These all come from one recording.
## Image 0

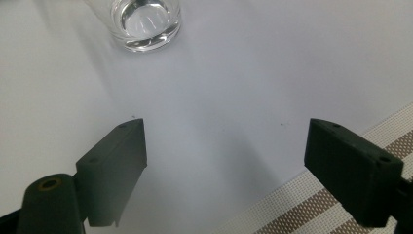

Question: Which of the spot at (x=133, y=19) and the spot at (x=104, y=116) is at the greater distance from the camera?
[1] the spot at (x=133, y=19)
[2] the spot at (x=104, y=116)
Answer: [1]

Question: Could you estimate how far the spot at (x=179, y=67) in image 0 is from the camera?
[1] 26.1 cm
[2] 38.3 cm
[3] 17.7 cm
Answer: [3]

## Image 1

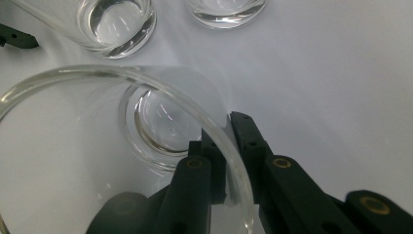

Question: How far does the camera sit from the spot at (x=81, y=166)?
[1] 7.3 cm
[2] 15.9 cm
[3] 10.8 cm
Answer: [2]

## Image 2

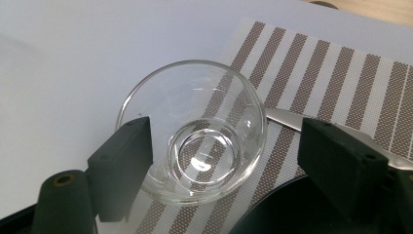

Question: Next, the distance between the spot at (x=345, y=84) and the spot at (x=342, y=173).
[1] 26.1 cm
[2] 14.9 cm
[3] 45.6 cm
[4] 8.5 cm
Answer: [2]

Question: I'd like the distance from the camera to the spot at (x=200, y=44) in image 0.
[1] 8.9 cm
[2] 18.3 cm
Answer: [2]

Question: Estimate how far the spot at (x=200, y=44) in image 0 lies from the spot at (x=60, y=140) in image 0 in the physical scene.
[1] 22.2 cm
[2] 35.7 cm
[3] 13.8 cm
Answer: [3]

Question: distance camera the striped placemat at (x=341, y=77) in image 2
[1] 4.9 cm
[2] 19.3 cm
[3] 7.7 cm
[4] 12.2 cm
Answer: [2]

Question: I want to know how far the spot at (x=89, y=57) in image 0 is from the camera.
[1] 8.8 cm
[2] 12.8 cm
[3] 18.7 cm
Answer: [3]

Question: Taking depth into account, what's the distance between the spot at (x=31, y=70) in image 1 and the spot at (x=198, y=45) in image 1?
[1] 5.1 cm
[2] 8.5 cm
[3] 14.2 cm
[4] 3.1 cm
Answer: [3]

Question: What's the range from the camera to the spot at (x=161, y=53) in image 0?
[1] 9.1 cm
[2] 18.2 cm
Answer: [2]

